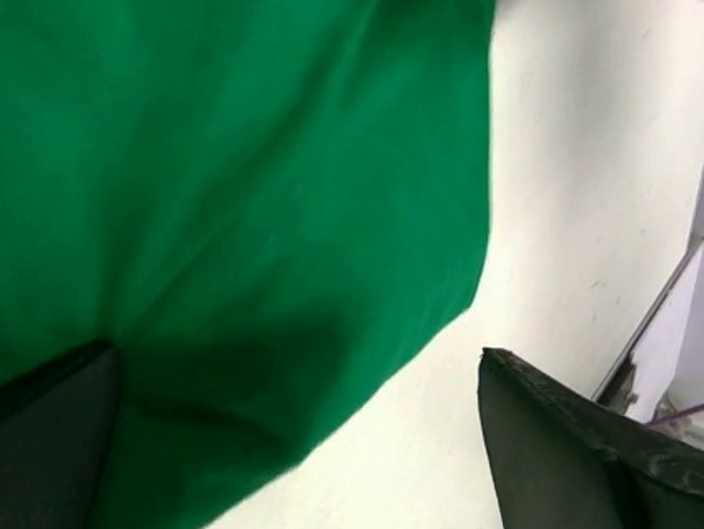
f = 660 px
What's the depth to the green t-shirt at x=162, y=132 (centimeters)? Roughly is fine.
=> Approximately 13 cm.
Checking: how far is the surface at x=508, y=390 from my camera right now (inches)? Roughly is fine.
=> That's 5 in.
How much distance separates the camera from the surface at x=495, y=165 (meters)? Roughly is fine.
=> Depth: 0.27 m.
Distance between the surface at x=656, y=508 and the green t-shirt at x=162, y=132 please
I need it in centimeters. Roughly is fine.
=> That's roughly 11 cm.
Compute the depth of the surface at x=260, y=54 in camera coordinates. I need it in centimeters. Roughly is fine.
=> Approximately 14 cm.
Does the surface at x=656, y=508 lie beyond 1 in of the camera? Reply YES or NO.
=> YES.
